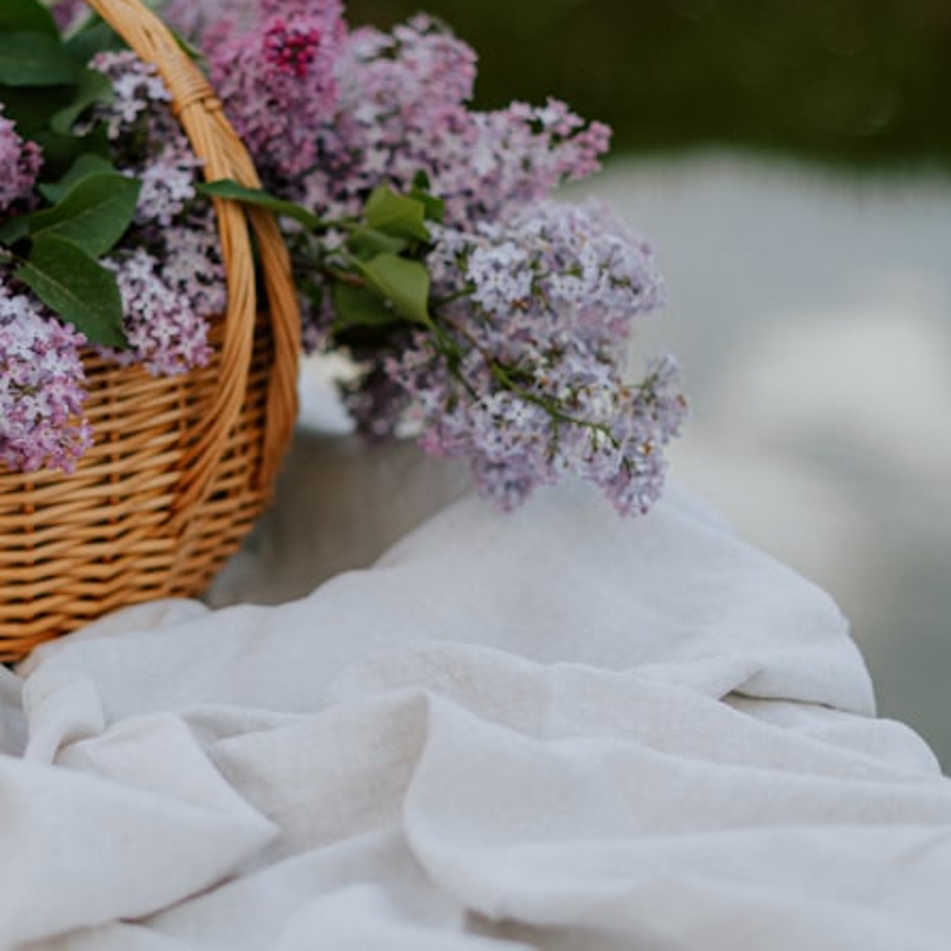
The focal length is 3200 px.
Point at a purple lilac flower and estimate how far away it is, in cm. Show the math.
Pixel: (534, 359)
Edges: (431, 252), (657, 495)
Size in pixels = sqrt((657 - 431)**2 + (495 - 252)**2) = 332 px
Actual size ~ 17.0 cm
Distance from the camera = focal length * actual size / size in pixels = 3200 * 17.0 / 332 = 163.9 cm
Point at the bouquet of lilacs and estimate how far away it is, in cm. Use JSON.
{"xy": [50, 175], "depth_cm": 164.4}
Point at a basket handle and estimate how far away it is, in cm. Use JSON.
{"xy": [235, 222], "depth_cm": 157.2}
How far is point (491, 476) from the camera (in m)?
1.66
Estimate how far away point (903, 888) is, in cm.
132.3
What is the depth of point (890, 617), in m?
1.97
